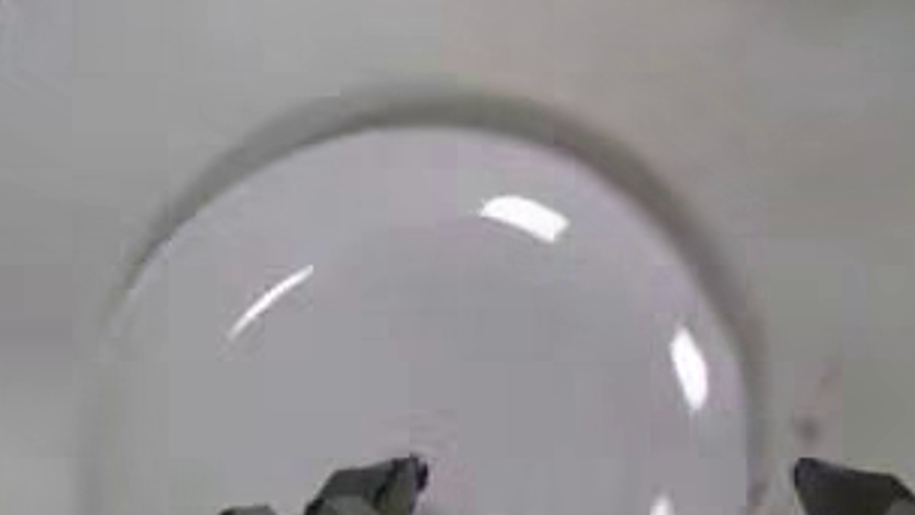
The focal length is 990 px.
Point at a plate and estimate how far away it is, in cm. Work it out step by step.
Position in the image: (431, 350)
Opposite edges: (118, 421), (717, 318)
Apparent size = √((717 - 118)² + (421 - 318)²) = 608 px
Physical size ≈ 28.2 cm
Depth = focal length × physical size / apparent size = 990 × 28.2 / 608 = 45.9 cm
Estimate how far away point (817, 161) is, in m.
0.520
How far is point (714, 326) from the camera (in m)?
0.487
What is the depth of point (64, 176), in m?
0.452
